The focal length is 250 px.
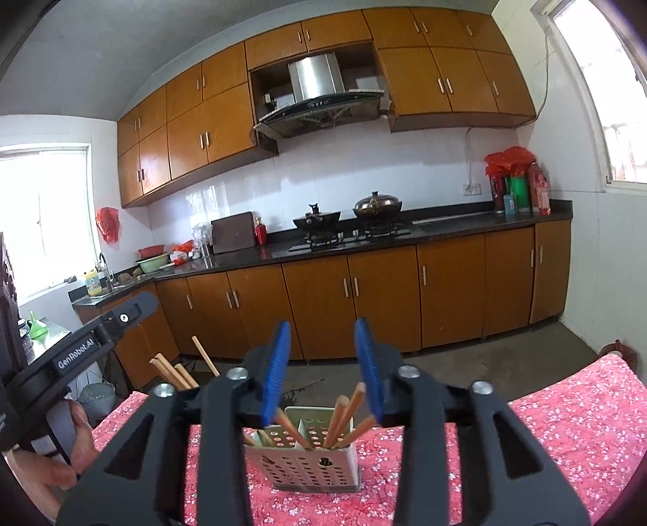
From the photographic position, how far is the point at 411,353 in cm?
146.2

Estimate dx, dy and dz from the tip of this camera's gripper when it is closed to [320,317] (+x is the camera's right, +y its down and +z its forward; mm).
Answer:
(-18, 289, 1332)

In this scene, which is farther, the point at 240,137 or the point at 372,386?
the point at 240,137

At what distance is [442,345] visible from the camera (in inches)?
57.42

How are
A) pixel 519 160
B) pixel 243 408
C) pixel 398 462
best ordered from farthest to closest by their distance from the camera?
pixel 519 160
pixel 398 462
pixel 243 408

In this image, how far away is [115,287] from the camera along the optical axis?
1459mm

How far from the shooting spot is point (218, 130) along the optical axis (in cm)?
149.2

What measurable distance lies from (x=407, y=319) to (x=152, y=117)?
259.2cm

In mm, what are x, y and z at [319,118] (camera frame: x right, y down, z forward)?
(-25, -967, 1478)

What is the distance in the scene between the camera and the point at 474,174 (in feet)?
5.19

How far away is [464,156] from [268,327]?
1.89 metres

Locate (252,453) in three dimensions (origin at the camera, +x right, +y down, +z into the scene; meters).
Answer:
(-0.083, 0.224, 0.221)

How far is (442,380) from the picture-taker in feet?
3.80

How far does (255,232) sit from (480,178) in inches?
72.72

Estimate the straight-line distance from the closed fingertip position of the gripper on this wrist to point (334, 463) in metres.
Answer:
0.21

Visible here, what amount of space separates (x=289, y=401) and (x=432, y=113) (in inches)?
76.17

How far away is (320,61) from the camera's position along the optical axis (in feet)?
4.27

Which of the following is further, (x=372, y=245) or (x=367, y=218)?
(x=367, y=218)

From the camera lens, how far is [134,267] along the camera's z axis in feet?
6.42

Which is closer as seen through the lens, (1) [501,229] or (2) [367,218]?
(1) [501,229]

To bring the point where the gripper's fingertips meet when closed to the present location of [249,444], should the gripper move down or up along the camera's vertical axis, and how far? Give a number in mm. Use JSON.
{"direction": "down", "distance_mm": 167}

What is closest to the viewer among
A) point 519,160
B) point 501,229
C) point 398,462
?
point 398,462

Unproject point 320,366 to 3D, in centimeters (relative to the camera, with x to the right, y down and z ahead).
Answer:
(-2.2, 68.8, 155.7)

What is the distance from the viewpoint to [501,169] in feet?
4.49

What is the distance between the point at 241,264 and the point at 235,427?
148.7 cm

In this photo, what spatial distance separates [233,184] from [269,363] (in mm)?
2140

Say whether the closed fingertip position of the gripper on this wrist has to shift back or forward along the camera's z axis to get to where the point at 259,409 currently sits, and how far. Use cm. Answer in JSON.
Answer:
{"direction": "back", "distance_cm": 5.9}
